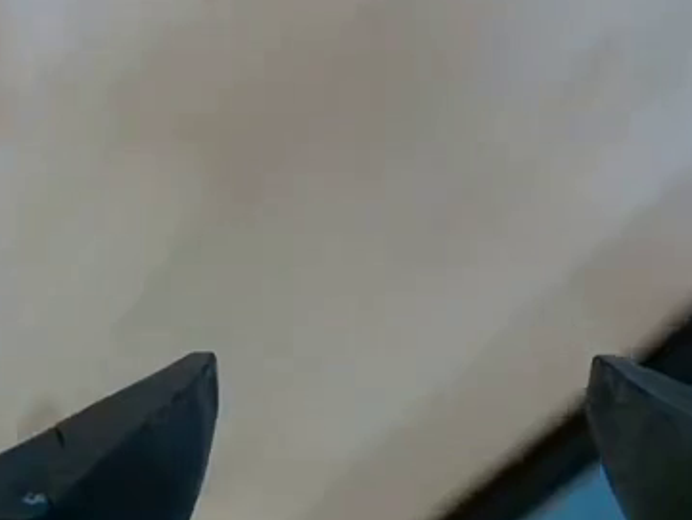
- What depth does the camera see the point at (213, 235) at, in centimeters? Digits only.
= 16.5
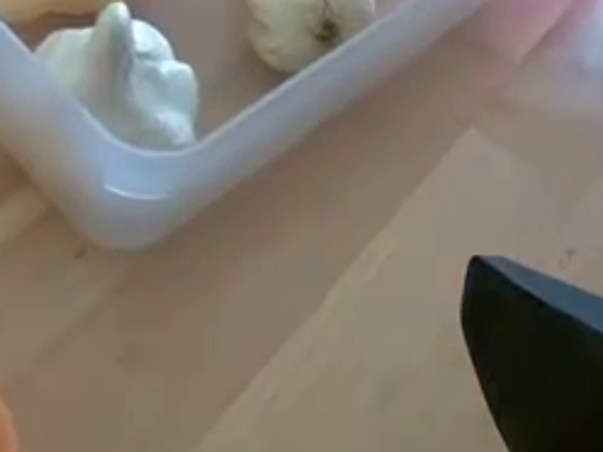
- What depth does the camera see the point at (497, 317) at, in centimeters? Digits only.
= 10.9
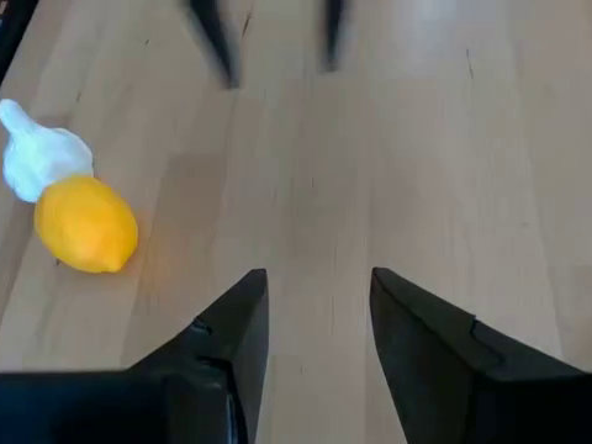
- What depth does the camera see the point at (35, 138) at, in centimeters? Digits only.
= 24.9
